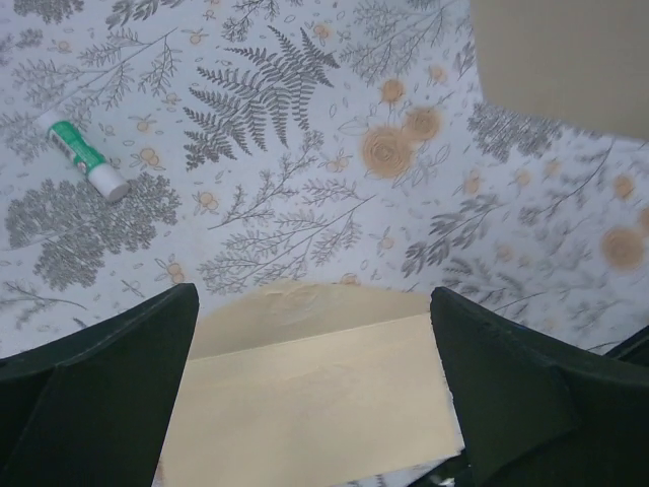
To grasp the glue stick, what opening width is needed? Reply in plain English.
Somewhere near 2 centimetres.
The glue stick, length end to end? Reply in plain English.
around 9 centimetres
The envelope located at <314, 385> is how far from the glue stick located at <62, 132>? Reply in plain English.
Close to 27 centimetres.
From this vantage point, how far off is the envelope located at <314, 385>? Reply in plain English.
Depth: 30 centimetres.
